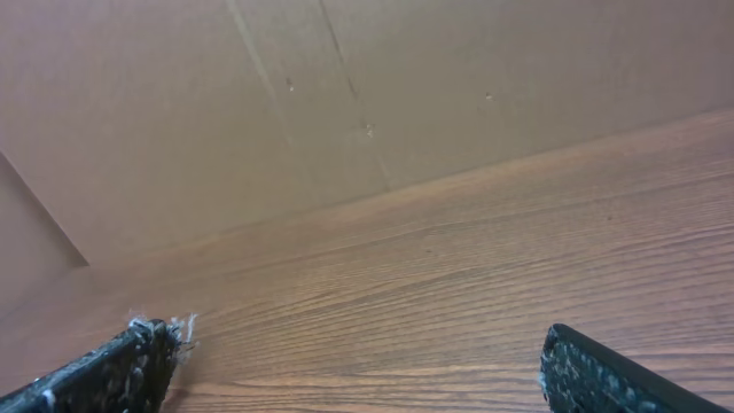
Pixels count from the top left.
Query: Which is at a greater distance from the camera, the brown cardboard wall near (367,103) or the surface at (361,329)?
Result: The brown cardboard wall near (367,103) sits farther back.
Query: Give the depth of the surface at (282,186) relative to the camera. Roughly is fine.
Result: Estimated at 705 millimetres.
Query: From this vantage point, how far off is the surface at (438,256)? Roughly is fine.
Result: Approximately 437 millimetres.
Query: Estimate, in the real 3D scene, the distance from the surface at (438,256) to the brown cardboard wall near (367,103). Roughly is fine.
Result: About 287 millimetres.
